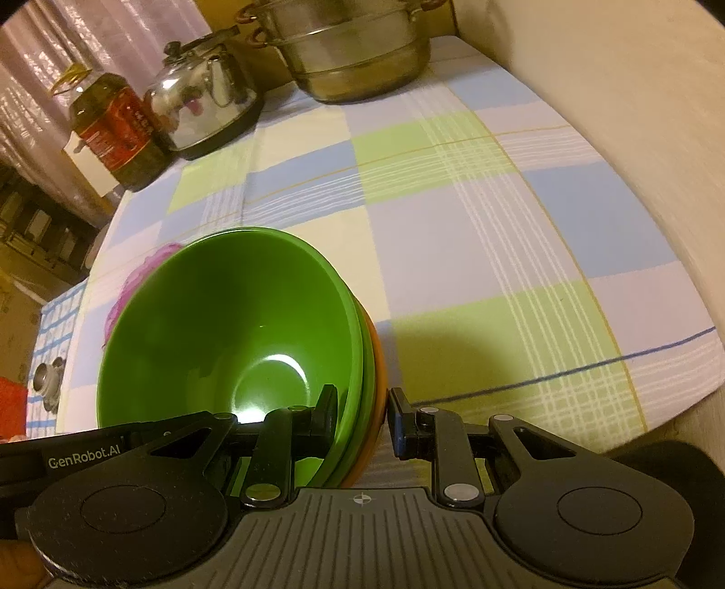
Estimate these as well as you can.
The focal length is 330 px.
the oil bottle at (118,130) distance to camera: 49 centimeters.
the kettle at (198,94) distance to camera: 48 centimeters.
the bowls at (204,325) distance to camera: 18 centimeters.
